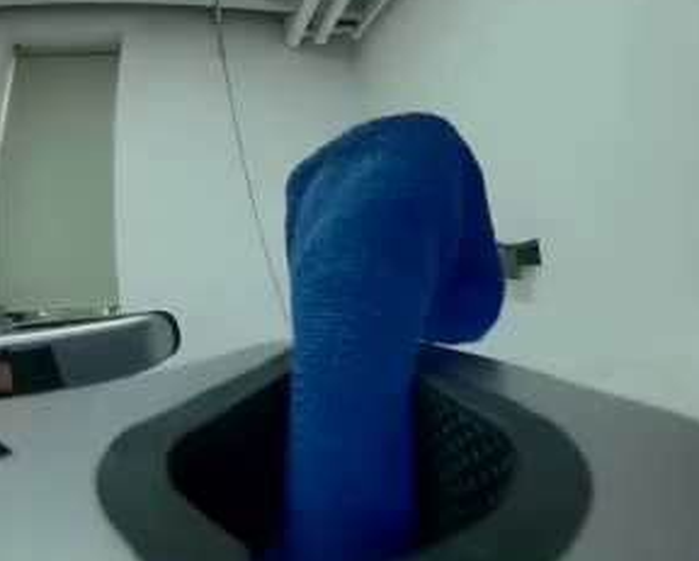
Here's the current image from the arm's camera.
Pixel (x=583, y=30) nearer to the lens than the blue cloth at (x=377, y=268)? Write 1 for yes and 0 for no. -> 0
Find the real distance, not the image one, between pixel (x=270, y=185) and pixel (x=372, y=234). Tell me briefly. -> Roughly 2.13 m in a straight line.
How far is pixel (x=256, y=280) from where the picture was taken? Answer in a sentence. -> It's about 2.12 m away.
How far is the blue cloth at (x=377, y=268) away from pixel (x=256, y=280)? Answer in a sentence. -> That's roughly 2.10 m.
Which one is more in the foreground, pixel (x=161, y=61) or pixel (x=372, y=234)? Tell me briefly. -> Pixel (x=372, y=234).
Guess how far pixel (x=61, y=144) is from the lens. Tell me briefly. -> Maybe 1.66 m.
